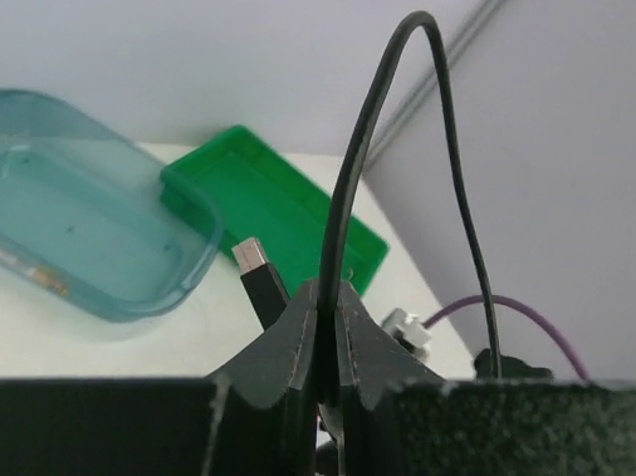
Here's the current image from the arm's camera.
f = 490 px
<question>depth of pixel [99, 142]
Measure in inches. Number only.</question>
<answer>29</answer>
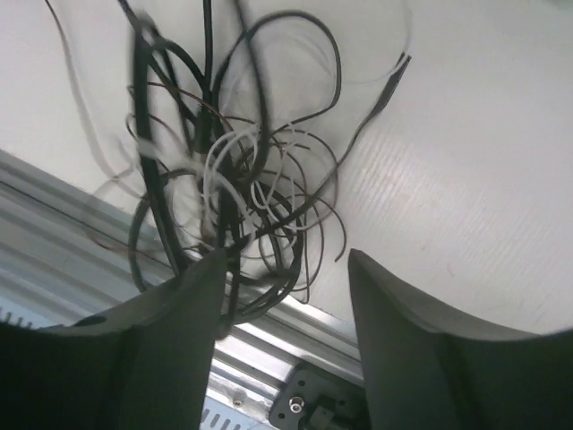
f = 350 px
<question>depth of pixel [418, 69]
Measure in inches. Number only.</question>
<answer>11</answer>
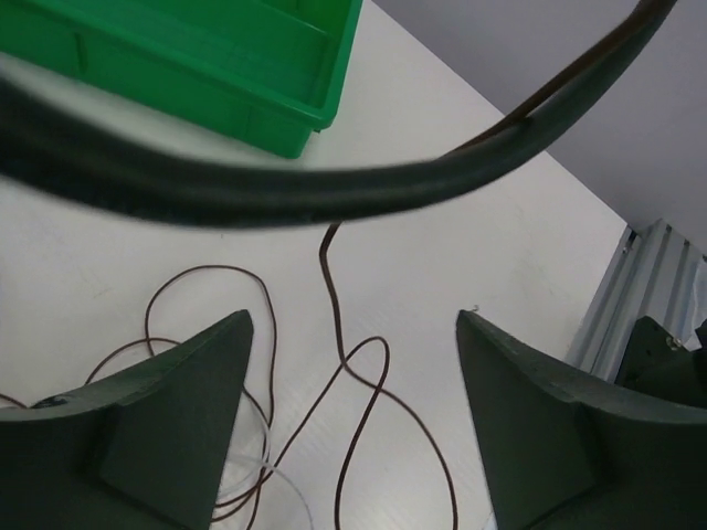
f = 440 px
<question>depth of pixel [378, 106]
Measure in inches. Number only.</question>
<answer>18</answer>
